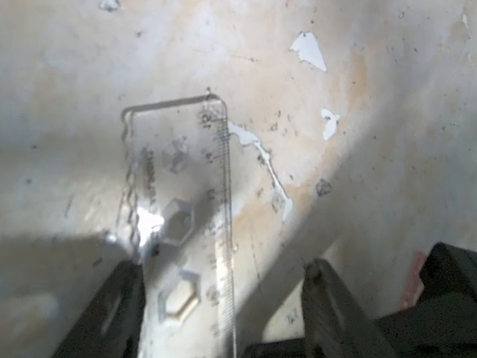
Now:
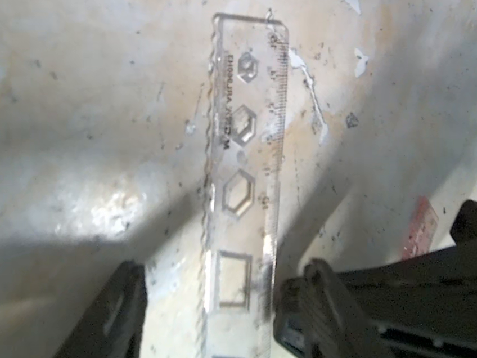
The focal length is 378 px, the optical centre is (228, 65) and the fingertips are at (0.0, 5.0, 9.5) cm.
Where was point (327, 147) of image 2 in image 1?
[293, 222]
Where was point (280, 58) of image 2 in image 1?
[217, 137]
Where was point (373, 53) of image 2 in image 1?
[345, 110]
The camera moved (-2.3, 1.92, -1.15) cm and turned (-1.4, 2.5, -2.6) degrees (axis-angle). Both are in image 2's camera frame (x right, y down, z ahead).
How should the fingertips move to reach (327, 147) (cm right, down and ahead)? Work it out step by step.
Same point in image 1: (293, 222)
Lens distortion: small
Corrected for the turn = (293, 222) rotated by (1.4, -2.5, 2.6) degrees = (269, 213)
Disparity in y = 213 - 147 = 66 px
Pixels from centre = 213 - 65 = 148 px
Depth = (focal length * move down - pixels from centre * move ahead) / disparity = (378 * 1.92 - 148 * (-1.15)) / 66 = (725.76 - (-170.2)) / 66 = 895.96 / 66 = 13.6 cm
Right of the camera ~ 3.6 cm
Down from the camera ~ 2.8 cm
From the fingertips = (right, down, depth) - fingertips = (3.6, 2.8, 13.6) - (0.0, 5.0, 9.5) = (3.6, -2.2, 4.1) cm
Between the fingers? no
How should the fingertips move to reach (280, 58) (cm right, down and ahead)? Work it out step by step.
Same point in image 1: (217, 137)
Lens distortion: small
Corrected for the turn = (217, 137) rotated by (1.4, -2.5, 2.6) degrees = (198, 127)
Disparity in x = 198 - 280 = -82 px
Pixels from centre = 198 - 228 = -30 px
Depth = (focal length * move right - pixels from centre * move ahead) / disparity = (378 * (-2.3) - (-30) * (-1.15)) / (-82) = (-869.4 - 34.5) / (-82) = -903.9 / (-82) = 11.0 cm
Right of the camera = (x - centre x) * depth / focal length = (280 - 228) * 11.0 / 378 = 1.5 cm
Down from the camera = (y - centre y) * depth / focal length = (58 - 65) * 11.0 / 378 = -0.2 cm
From the fingertips = (right, down, depth) - fingertips = (1.5, -0.2, 11.0) - (0.0, 5.0, 9.5) = (1.5, -5.2, 1.5) cm
Between the fingers? no
